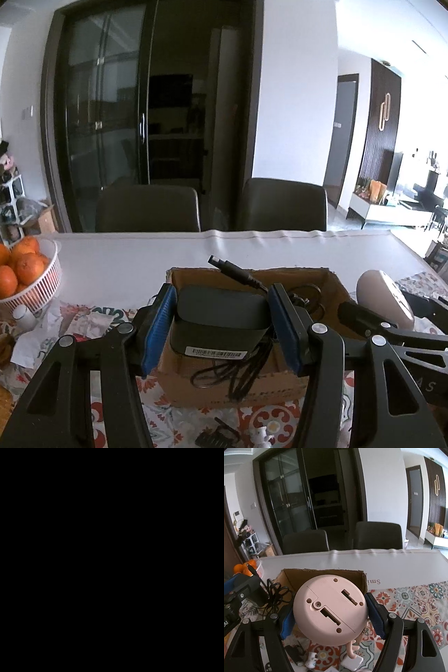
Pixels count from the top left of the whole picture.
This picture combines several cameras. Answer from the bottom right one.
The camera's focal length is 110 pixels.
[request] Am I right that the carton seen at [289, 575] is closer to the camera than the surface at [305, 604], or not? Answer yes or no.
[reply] no
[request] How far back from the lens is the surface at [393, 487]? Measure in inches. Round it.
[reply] 38 in
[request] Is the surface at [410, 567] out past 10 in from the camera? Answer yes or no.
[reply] yes
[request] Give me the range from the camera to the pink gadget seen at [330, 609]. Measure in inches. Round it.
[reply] 3 in
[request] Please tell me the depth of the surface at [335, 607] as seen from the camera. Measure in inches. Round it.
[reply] 3 in
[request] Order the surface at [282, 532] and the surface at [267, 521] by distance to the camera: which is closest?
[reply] the surface at [267, 521]
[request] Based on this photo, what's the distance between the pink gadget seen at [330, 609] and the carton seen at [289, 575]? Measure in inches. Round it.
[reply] 9 in
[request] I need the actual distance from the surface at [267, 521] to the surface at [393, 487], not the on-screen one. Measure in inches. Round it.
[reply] 74 in
